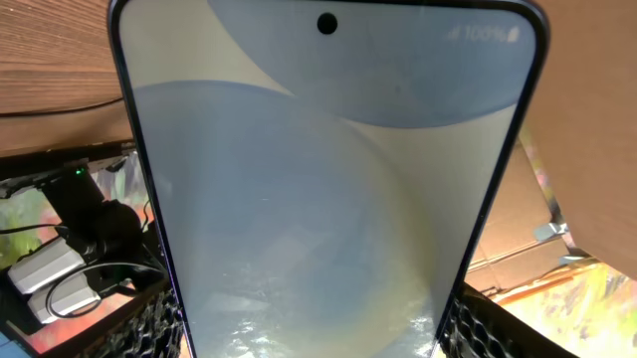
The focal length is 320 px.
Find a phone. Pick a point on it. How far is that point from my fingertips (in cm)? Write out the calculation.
Where the fingertips would meet: pixel (316, 293), depth ≈ 9.5 cm
Phone: pixel (325, 112), depth ≈ 6.3 cm
Forward = object depth − fingertip depth = 6.3 − 9.5 = -3.2 cm
Right of the fingertips ≈ 0.2 cm
Down from the fingertips ≈ -4.7 cm
Straight-line distance = √(forward² + right² + down²) = √((-3.2)² + 0.2² + (-4.7)²) = 5.7 cm
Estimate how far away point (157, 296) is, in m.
0.078
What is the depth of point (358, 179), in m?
0.070
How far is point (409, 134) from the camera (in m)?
0.065
